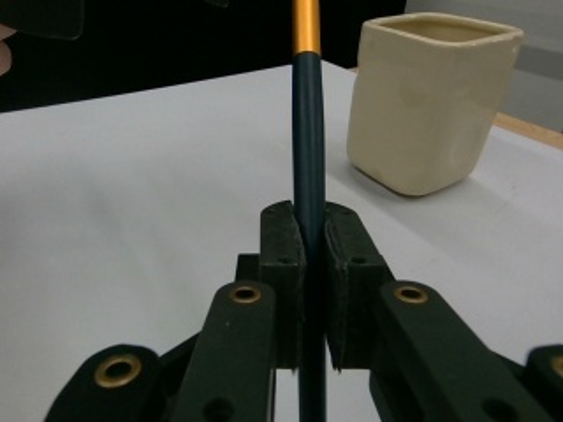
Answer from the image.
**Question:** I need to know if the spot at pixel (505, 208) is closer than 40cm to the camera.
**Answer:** yep

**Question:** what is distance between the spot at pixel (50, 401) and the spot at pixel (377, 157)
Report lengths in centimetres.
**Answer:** I get 23.7cm.

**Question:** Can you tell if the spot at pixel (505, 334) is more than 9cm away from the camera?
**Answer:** yep

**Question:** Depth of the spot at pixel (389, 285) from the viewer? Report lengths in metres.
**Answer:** I'd estimate 0.071m.

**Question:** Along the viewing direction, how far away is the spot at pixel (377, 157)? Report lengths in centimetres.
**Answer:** Approximately 27.8cm.

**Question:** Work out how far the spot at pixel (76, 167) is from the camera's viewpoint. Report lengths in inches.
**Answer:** Maybe 11.9in.

